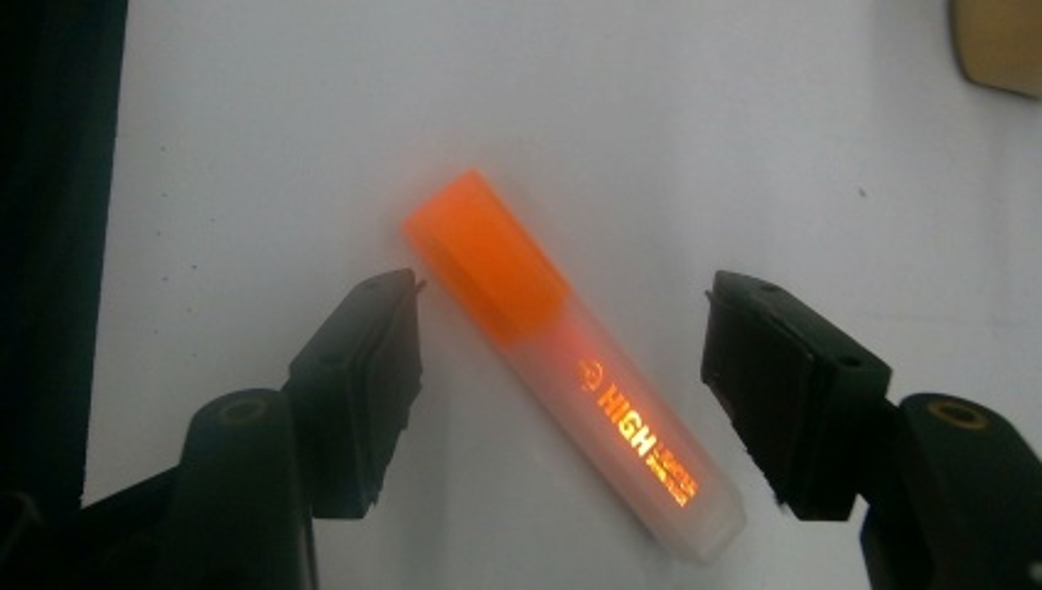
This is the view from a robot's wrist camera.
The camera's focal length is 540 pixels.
From the image, the width of the orange highlighter is estimated at 2.3 cm.
At its longest, the orange highlighter measures roughly 11.9 cm.
The orange highlighter is at a depth of 12.7 cm.
